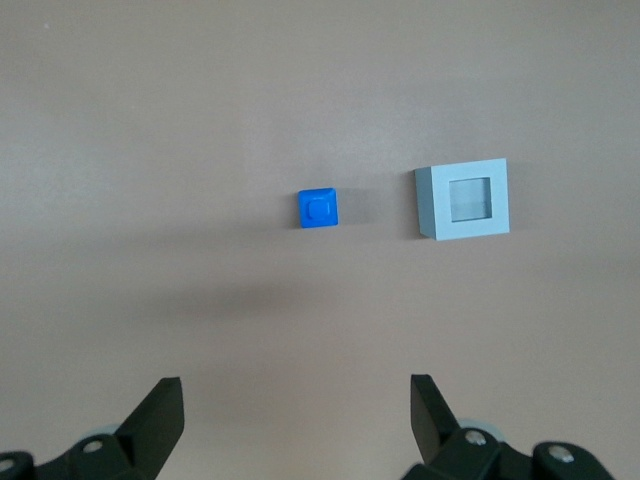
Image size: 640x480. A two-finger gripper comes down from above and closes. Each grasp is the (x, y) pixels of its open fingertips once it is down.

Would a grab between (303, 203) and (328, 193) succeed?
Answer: No

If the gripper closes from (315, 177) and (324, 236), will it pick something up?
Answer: Yes

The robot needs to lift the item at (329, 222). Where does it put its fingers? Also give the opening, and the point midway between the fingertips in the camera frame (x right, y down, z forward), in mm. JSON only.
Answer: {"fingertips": [[291, 210], [343, 205]], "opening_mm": 67, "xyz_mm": [-8, -42, 497]}

